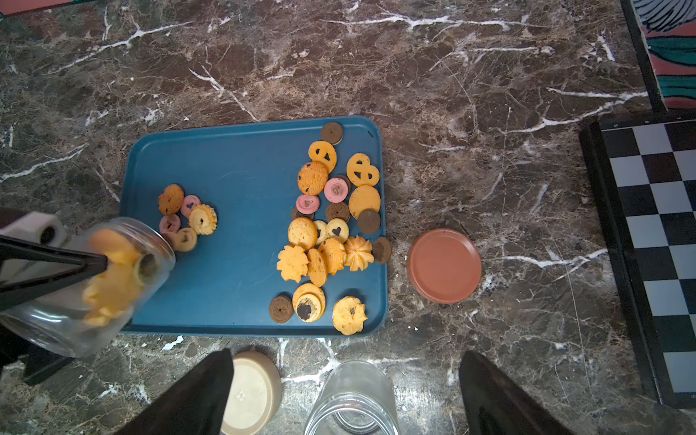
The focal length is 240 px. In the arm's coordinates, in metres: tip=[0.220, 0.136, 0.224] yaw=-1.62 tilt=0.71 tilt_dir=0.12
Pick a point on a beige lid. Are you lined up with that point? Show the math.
Beige lid: pixel (255, 390)
Going straight down, the gripper lands at: (370, 310)
Gap right in the picture ≈ -0.136 m
Gap up in the picture ≈ -0.085 m
Picture right, in the arm's axes = (cos(yaw), sin(yaw)) = (cos(-1.62), sin(-1.62)) = (-0.049, -0.999)
Picture up, in the arm's axes = (-sin(yaw), cos(yaw)) = (0.999, -0.049)
Move = gap right × picture right + gap up × picture up = -0.136 × (-0.049, -0.999) + (-0.085) × (0.999, -0.049) = (-0.078, 0.140) m
Target = tip + move = (0.220, 0.136) + (-0.078, 0.140) = (0.142, 0.276) m
Length of the move = √((-0.078)² + 0.140²) = 0.160 m
Lined up (within 0.02 m)? 0.160 ≥ 0.02, so no
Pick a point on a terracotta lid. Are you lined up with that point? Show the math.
Terracotta lid: pixel (443, 265)
Going straight down, the gripper lands at: (370, 310)
Gap right in the picture ≈ 0.086 m
Gap up in the picture ≈ 0.050 m
Picture right, in the arm's axes = (cos(yaw), sin(yaw)) = (cos(-1.62), sin(-1.62)) = (-0.049, -0.999)
Picture up, in the arm's axes = (-sin(yaw), cos(yaw)) = (0.999, -0.049)
Move = gap right × picture right + gap up × picture up = 0.086 × (-0.049, -0.999) + 0.050 × (0.999, -0.049) = (0.046, -0.088) m
Target = tip + move = (0.220, 0.136) + (0.046, -0.088) = (0.266, 0.048) m
Length of the move = √(0.046² + (-0.088)²) = 0.099 m
Lined up (within 0.02 m)? 0.099 ≥ 0.02, so no
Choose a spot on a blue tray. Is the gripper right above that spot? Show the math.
Blue tray: pixel (237, 165)
Going straight down, the gripper lands at: (370, 310)
Gap right in the picture ≈ -0.189 m
Gap up in the picture ≈ 0.185 m
Picture right, in the arm's axes = (cos(yaw), sin(yaw)) = (cos(-1.62), sin(-1.62)) = (-0.049, -0.999)
Picture up, in the arm's axes = (-sin(yaw), cos(yaw)) = (0.999, -0.049)
Move = gap right × picture right + gap up × picture up = -0.189 × (-0.049, -0.999) + 0.185 × (0.999, -0.049) = (0.194, 0.180) m
Target = tip + move = (0.220, 0.136) + (0.194, 0.180) = (0.414, 0.316) m
Length of the move = √(0.194² + 0.180²) = 0.265 m
Lined up (within 0.02 m)? 0.265 ≥ 0.02, so no
